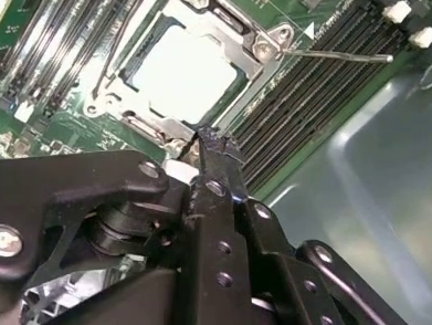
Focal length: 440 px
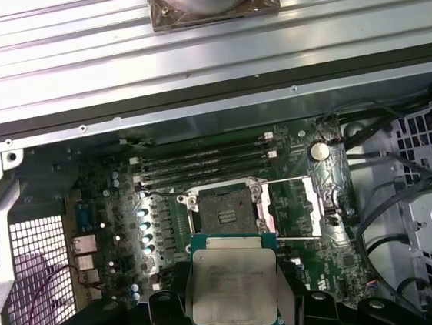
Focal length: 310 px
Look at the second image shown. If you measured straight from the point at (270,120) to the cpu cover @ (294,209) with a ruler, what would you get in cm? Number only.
10.1
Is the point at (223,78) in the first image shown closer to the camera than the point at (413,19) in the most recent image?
Yes
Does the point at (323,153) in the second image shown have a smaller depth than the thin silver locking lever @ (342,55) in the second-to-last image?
No
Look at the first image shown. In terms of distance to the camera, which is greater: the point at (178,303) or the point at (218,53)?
point at (218,53)
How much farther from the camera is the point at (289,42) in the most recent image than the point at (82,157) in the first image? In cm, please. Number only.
26.9
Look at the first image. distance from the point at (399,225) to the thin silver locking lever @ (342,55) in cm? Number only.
9.0
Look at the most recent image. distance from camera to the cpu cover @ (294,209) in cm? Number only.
33.7
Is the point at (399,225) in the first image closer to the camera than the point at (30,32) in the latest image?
Yes
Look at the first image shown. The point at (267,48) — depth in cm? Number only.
22.5
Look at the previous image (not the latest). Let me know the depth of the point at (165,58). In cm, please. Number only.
22.0
